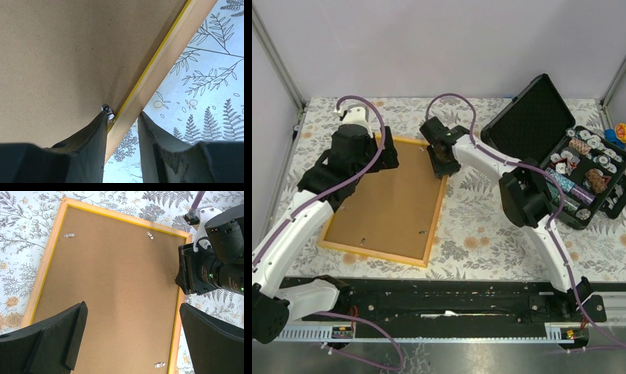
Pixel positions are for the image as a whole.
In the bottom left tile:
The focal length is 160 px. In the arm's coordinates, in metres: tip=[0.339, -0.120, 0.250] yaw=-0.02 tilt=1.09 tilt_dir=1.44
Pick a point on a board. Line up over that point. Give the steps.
Board: pixel (118, 286)
Spot straight below the gripper: (113, 313)
Offset right in the image ≈ 0.010 m
Offset up in the image ≈ 0.062 m
Image right, in the arm's axes = (cos(yaw), sin(yaw)) = (cos(-0.02), sin(-0.02)) = (1.000, -0.020)
Image up, in the arm's axes = (-sin(yaw), cos(yaw)) = (0.020, 1.000)
Move = offset right × image right + offset up × image up = 0.010 × (1.000, -0.020) + 0.062 × (0.020, 1.000) = (0.011, 0.062) m
Goal = tip + move = (0.339, -0.120) + (0.011, 0.062) = (0.350, -0.058) m
Distance to move = √(0.011² + 0.062²) = 0.063 m
Already lined up (within 0.02 m)? 0.063 ≥ 0.02, so no
